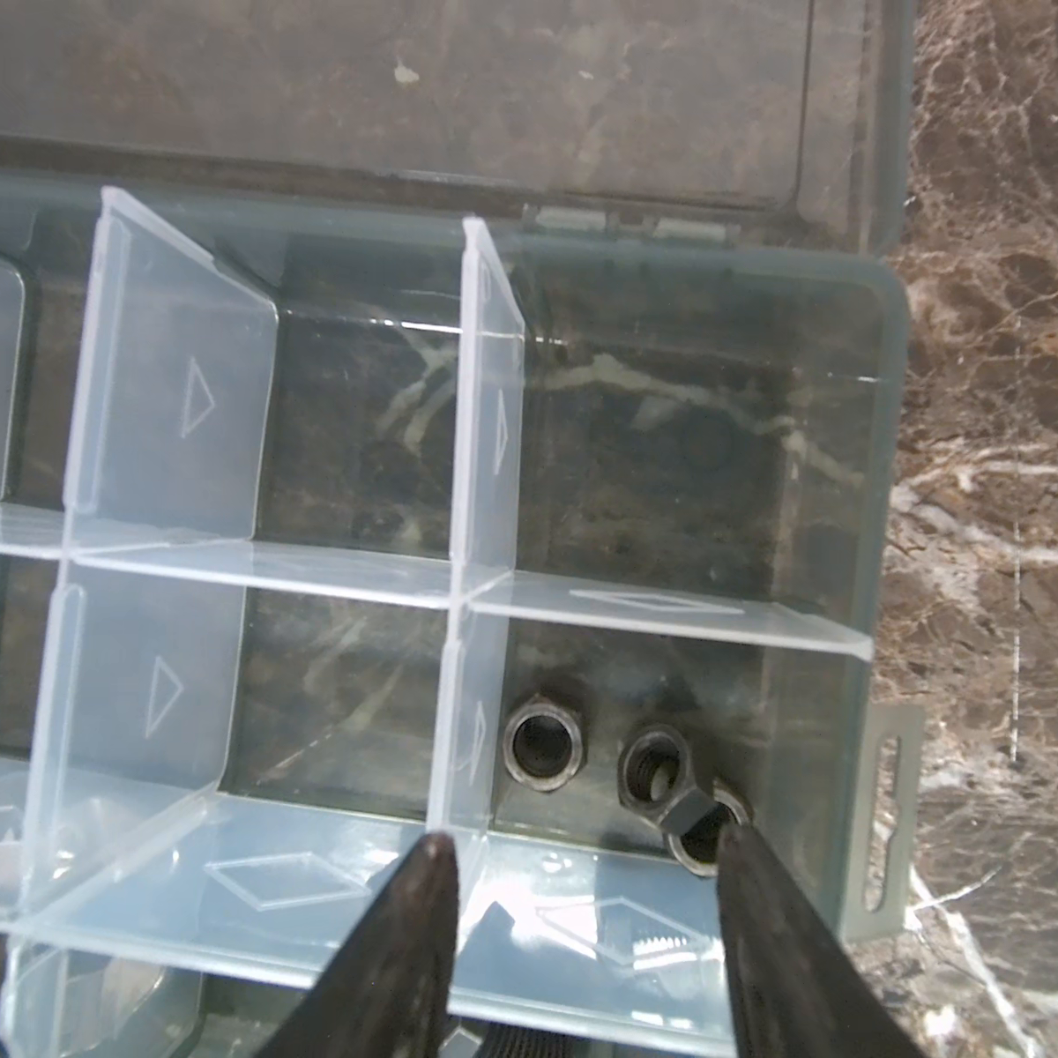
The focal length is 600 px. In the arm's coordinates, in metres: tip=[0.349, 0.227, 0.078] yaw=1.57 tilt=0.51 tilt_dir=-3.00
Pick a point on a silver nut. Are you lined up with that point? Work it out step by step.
Silver nut: at (663, 765)
Going straight down, the gripper lands at: (602, 735)
Gap right in the image ≈ 0.016 m
Gap up in the image ≈ -0.007 m
Image right, in the arm's axes = (cos(yaw), sin(yaw)) = (cos(1.57), sin(1.57)) = (0.001, 1.000)
Image up, in the arm's axes = (-sin(yaw), cos(yaw)) = (-1.000, 0.001)
Move = gap right × image right + gap up × image up = 0.016 × (0.001, 1.000) + (-0.007) × (-1.000, 0.001) = (0.007, 0.016) m
Goal = tip + move = (0.349, 0.227) + (0.007, 0.016) = (0.356, 0.243) m
Length of the move = √(0.007² + 0.016²) = 0.017 m
Lined up (within 0.02 m)? 0.017 < 0.02, so yes
